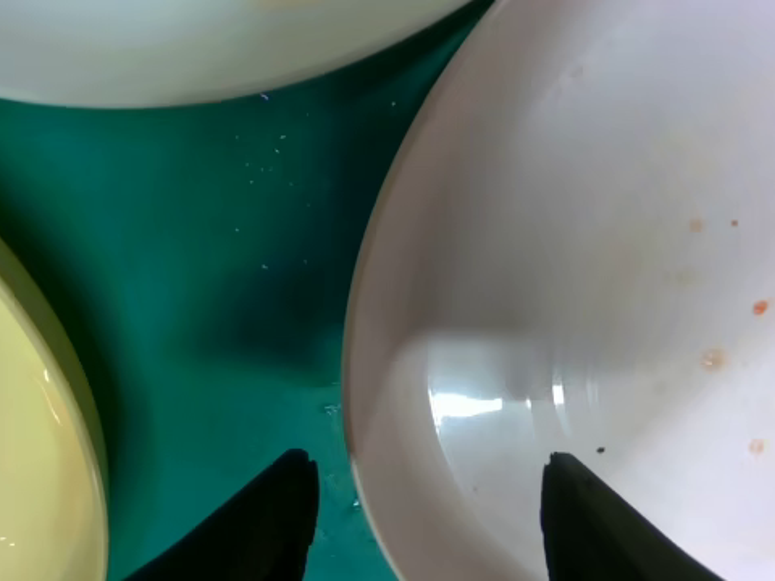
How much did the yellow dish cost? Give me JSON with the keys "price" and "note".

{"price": null, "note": "can't tell the price from a photo"}

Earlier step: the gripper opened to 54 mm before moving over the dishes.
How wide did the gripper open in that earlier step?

54 mm

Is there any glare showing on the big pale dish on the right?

Yes, bright reflections near its lower left.

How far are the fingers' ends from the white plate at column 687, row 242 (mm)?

Approximately 67 millimetres.

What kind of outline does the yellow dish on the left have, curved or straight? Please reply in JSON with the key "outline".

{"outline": "curved"}

